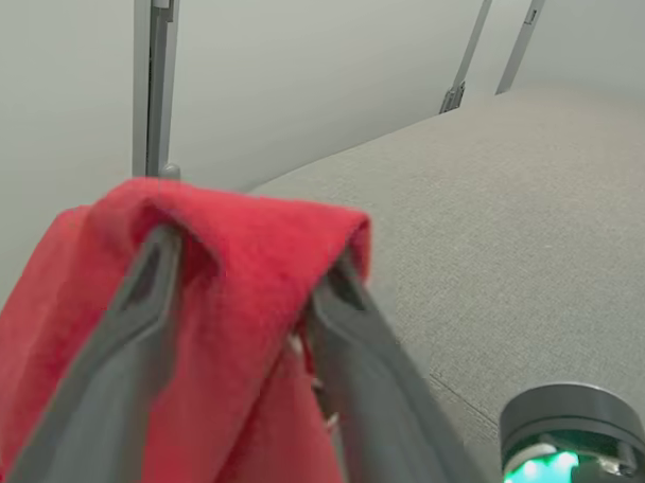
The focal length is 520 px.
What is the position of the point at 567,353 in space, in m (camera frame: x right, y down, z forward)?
(0.191, 0.087, 0.442)

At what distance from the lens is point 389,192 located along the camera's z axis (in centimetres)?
59.6

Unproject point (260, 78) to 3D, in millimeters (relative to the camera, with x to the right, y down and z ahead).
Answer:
(-106, -277, 855)

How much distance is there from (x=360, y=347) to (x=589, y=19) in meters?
1.47

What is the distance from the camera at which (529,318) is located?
466mm

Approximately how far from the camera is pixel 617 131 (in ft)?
3.04

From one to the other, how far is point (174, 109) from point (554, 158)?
54.0 centimetres

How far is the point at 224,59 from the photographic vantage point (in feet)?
2.52

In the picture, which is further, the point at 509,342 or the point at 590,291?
the point at 590,291

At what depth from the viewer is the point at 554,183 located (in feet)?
2.20

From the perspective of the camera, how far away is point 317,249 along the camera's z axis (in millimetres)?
94

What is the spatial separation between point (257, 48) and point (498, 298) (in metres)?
0.55

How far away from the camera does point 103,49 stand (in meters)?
0.59

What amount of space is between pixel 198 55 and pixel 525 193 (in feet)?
1.56

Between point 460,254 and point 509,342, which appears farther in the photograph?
point 460,254

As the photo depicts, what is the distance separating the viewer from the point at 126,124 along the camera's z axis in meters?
0.68

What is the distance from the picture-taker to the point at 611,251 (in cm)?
56.7

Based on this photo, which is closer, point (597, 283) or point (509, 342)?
point (509, 342)

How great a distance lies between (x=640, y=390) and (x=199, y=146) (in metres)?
0.65

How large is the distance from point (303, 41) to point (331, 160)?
32.5 cm

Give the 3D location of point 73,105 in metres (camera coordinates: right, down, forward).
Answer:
(-0.307, -0.168, 0.597)
